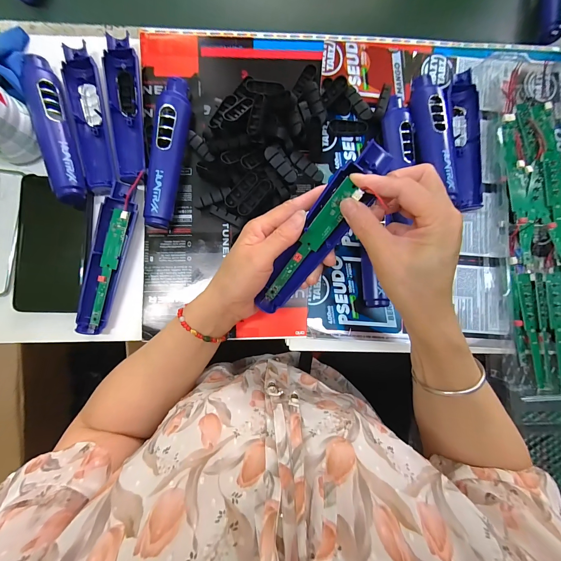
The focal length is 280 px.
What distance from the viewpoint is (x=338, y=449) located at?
0.21m

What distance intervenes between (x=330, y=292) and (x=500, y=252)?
216 mm

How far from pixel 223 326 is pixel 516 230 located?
36.2 cm

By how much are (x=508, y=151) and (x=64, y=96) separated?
0.55m

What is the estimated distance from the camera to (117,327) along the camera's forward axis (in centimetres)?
33.2

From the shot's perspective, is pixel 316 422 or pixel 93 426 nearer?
pixel 316 422

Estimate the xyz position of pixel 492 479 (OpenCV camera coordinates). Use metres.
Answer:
(0.183, 0.172, 0.244)

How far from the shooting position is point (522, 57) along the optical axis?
34.8 centimetres

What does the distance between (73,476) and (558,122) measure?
0.67 m

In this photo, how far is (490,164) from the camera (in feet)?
1.20

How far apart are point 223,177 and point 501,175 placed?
345mm

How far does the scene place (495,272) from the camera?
351 mm

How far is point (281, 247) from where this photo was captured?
242 mm

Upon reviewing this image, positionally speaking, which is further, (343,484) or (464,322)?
(464,322)

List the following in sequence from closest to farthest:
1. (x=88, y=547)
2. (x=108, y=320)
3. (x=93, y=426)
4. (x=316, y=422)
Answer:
(x=88, y=547), (x=316, y=422), (x=93, y=426), (x=108, y=320)

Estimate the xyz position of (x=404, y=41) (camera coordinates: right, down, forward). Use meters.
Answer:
(0.160, -0.308, 0.362)

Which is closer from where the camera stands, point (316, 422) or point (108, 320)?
point (316, 422)

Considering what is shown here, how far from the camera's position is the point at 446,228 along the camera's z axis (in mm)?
198

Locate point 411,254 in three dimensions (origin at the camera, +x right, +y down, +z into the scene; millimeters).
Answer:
(97, -19, 209)

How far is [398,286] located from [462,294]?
0.633 feet

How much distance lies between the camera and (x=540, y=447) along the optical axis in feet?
1.49

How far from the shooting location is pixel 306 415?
0.769ft

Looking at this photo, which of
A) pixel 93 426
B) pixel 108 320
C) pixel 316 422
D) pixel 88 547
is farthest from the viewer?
pixel 108 320
